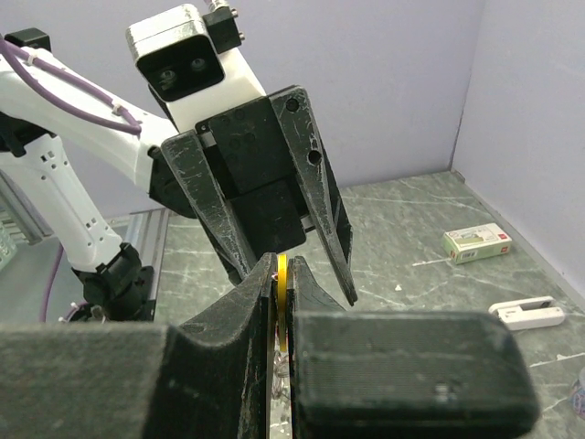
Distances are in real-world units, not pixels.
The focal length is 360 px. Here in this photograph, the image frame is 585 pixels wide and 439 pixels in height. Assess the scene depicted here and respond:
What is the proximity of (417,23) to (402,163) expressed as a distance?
323 millimetres

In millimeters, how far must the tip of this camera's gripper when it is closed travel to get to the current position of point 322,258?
566

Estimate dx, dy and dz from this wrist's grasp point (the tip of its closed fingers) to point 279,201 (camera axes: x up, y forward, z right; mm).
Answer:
(27, 88, -10)

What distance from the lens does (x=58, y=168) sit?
44.7 cm

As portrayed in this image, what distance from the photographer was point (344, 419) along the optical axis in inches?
1.15

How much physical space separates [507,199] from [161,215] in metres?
0.777

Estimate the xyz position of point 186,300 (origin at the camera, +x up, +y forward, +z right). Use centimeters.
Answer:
(-15.2, 65.2, -20.4)

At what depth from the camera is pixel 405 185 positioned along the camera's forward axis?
88.3 cm

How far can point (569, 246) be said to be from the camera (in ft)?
2.055

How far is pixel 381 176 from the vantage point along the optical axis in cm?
92.5

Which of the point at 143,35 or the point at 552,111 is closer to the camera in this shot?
the point at 143,35

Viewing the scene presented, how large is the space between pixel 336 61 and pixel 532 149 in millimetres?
412

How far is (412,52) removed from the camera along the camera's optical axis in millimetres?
741

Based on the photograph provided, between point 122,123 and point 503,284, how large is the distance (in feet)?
2.096

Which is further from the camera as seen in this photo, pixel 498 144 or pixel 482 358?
pixel 498 144

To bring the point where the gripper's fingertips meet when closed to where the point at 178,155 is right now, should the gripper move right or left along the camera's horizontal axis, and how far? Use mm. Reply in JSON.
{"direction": "left", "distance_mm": 65}

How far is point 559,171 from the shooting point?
619 mm

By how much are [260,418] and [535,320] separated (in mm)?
612

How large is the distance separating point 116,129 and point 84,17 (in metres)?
0.418

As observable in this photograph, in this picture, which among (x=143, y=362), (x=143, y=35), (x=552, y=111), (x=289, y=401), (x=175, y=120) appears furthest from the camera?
(x=552, y=111)

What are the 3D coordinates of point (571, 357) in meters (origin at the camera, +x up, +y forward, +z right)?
(-0.206, 0.522, 0.400)

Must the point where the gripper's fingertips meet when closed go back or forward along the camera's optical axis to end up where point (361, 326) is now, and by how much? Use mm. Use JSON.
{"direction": "back", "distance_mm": 115}

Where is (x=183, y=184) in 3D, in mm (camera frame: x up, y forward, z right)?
(19, 205, -66)

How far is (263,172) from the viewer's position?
22.8cm

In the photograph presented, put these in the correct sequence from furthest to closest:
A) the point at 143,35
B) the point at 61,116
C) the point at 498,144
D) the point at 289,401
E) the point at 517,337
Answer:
the point at 498,144 > the point at 517,337 > the point at 61,116 > the point at 143,35 > the point at 289,401

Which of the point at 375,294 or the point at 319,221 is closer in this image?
the point at 319,221

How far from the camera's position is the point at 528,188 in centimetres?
69.6
